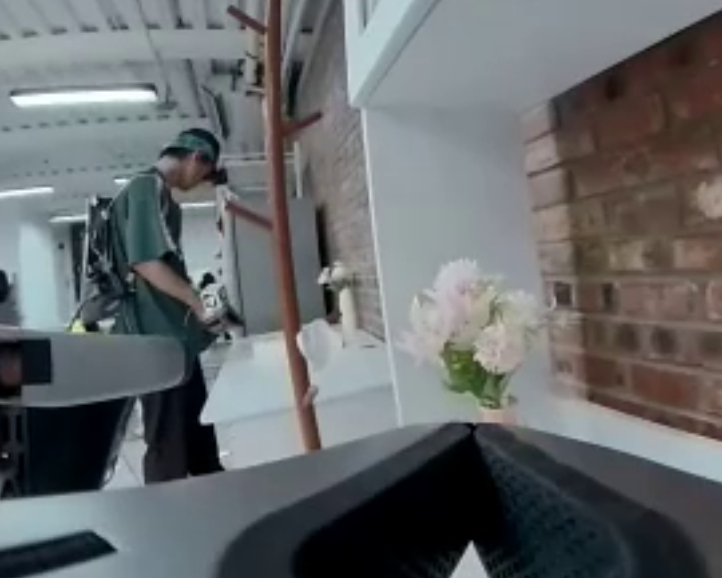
Q1. closest to cam between pixel (276, 65) and pixel (228, 33)?
A1. pixel (276, 65)

Q2. is pixel (522, 335) further away than 70 centimetres from cam
A2. no

Q3. Can you tell me which is farther away, pixel (292, 212) or pixel (659, 108)?
A3. pixel (292, 212)

Q4. How far from the camera would you say pixel (469, 322) is? Round it. Say it as you would aloud.
A4. thirty-six centimetres

Q5. Depth to pixel (608, 239), please. Round it. Say it as you would aloud.
A5. forty-eight centimetres

